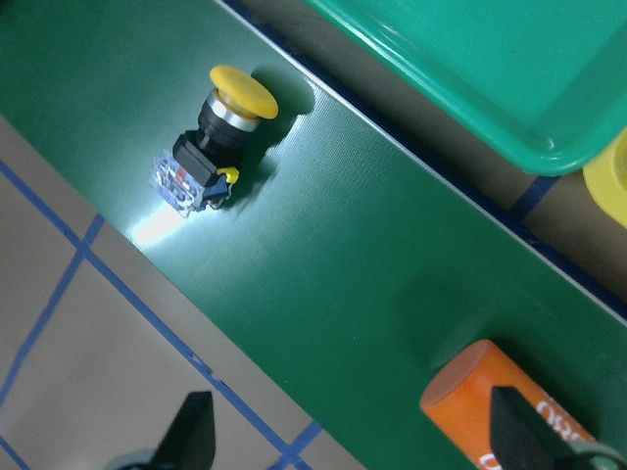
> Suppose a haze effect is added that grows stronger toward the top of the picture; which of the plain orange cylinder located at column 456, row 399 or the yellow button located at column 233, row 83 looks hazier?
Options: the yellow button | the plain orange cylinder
the yellow button
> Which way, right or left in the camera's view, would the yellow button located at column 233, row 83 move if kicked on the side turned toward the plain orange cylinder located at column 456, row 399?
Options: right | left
left
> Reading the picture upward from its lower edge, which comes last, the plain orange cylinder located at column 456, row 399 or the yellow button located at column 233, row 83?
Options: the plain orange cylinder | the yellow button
the yellow button
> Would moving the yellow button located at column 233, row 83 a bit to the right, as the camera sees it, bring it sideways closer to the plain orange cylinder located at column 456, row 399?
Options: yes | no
yes
